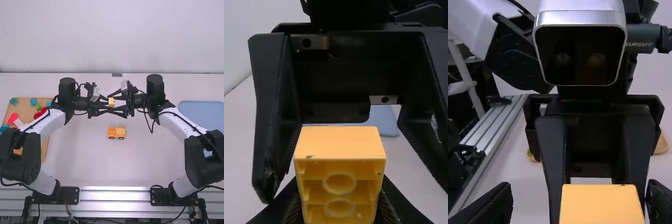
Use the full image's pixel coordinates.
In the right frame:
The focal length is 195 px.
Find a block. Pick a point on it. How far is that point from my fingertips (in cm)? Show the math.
Where the fingertips would meet: at (577, 192), depth ~ 9.5 cm
Block: at (602, 210), depth ~ 7.5 cm
Forward = object depth - fingertip depth = 7.5 - 9.5 = -2.0 cm
Right of the fingertips ~ 0.9 cm
Down from the fingertips ~ 0.0 cm
Distance = sqrt(forward**2 + right**2 + down**2) = sqrt((-2.0)**2 + 0.9**2 + 0.0**2) = 2.2 cm
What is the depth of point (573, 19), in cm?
8.4
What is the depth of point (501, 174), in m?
0.500
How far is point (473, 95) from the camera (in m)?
1.228
